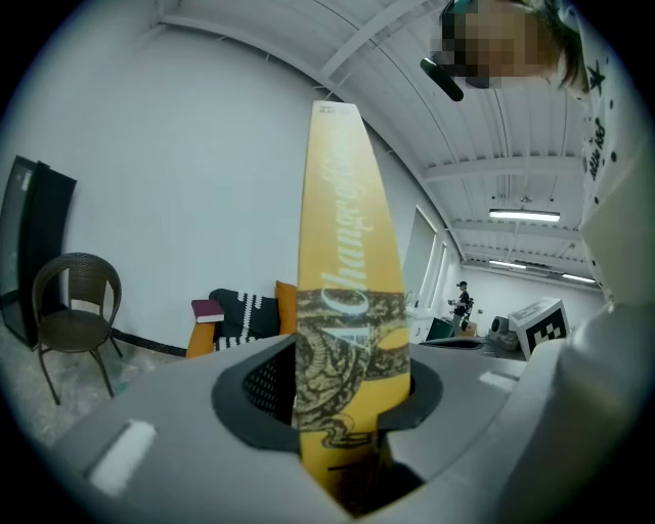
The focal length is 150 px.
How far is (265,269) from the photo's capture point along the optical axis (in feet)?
3.637

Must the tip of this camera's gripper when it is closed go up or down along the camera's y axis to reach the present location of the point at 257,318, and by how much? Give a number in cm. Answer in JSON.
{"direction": "down", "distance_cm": 36.9}

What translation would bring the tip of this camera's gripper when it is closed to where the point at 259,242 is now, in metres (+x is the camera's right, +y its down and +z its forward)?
(-0.498, -0.183, 0.950)

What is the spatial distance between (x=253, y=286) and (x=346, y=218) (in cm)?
115.4

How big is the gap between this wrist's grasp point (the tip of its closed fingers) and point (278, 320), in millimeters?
1136

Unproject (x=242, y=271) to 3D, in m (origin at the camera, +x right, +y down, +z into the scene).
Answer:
(-0.604, 0.084, 1.013)

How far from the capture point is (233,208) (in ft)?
3.050

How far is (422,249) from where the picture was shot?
2764 millimetres

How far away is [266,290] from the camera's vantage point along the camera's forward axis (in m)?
1.128

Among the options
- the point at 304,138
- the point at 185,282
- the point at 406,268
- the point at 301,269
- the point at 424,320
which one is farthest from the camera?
the point at 406,268

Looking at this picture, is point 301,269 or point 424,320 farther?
point 424,320

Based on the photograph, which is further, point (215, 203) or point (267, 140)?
point (267, 140)

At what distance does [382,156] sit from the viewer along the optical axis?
1.631m

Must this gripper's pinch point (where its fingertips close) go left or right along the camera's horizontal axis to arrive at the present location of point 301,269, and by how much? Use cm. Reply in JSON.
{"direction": "left", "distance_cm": 2.0}

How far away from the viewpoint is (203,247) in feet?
2.789

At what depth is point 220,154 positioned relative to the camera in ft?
2.654

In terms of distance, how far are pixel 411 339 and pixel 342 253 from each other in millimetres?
2237

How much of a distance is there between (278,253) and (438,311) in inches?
186.84

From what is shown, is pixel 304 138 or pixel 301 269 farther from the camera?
pixel 304 138

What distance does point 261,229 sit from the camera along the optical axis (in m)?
1.057

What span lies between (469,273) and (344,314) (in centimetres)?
603.5

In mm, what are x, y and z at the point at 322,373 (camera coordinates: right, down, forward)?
(-2, 49, 58)

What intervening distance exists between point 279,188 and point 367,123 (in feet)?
4.574

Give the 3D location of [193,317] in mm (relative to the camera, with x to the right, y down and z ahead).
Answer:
(-929, 405, 842)

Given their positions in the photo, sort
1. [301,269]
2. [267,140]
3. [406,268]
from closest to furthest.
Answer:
[301,269] → [267,140] → [406,268]

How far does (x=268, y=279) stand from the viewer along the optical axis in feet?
3.706

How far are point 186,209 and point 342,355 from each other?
119.9 centimetres
